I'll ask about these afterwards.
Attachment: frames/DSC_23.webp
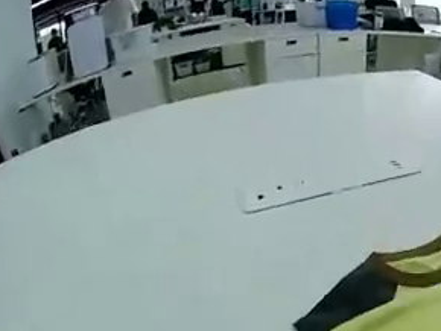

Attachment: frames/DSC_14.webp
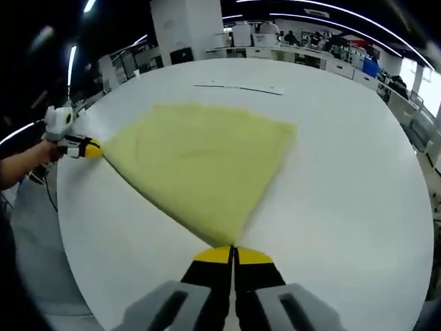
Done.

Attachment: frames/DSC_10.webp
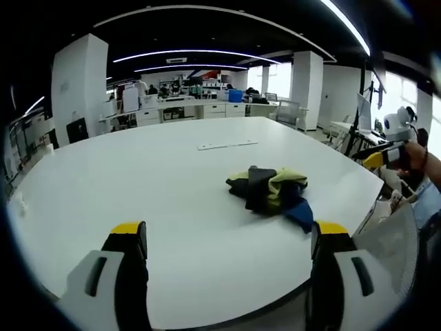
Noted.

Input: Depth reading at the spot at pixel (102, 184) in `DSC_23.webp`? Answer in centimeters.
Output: 62.5 centimeters.
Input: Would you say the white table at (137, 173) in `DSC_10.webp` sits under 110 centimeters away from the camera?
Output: Yep.
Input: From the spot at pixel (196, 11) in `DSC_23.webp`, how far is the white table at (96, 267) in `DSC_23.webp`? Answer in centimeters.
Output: 588.5 centimeters.
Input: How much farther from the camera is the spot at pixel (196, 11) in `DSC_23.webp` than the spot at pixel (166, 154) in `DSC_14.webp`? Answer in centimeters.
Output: 527.5 centimeters.
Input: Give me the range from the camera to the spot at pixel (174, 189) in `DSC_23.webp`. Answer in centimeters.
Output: 54.2 centimeters.
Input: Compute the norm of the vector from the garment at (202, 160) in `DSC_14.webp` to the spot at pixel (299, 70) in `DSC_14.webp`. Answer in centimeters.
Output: 64.1 centimeters.
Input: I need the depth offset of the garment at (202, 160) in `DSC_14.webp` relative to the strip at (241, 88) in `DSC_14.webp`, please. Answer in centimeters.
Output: -19.0 centimeters.
